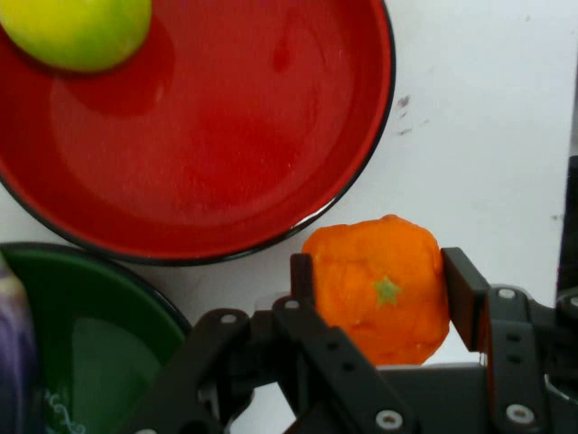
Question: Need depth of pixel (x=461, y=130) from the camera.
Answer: 0.334 m.

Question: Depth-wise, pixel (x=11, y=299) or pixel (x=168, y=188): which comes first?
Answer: Pixel (x=11, y=299).

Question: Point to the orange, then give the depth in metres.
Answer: (x=379, y=298), 0.177 m

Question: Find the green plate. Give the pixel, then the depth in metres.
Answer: (x=99, y=334), 0.300 m

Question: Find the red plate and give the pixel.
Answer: (x=227, y=136)

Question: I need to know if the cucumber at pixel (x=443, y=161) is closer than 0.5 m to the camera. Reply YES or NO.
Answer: No cucumber in view.

